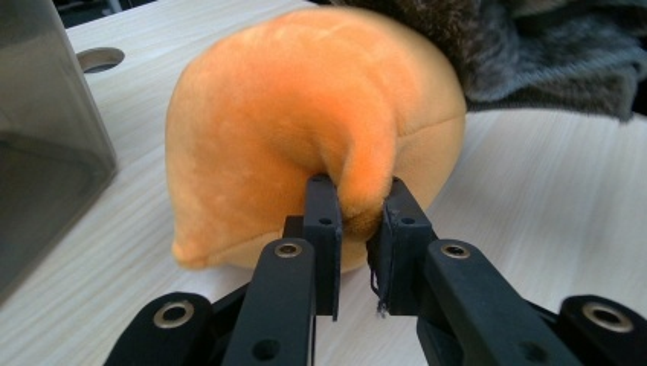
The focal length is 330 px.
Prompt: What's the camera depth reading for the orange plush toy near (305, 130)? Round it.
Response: It's roughly 0.10 meters from the lens.

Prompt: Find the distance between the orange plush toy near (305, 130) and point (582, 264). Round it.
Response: I get 0.19 meters.

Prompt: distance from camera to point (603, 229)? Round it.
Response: Roughly 0.20 meters from the viewpoint.

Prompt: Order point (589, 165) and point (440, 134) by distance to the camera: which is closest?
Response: Point (440, 134) is closest.

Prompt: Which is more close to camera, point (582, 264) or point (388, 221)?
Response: Point (388, 221) is closest.

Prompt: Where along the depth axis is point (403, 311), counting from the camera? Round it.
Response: Around 0.08 meters.

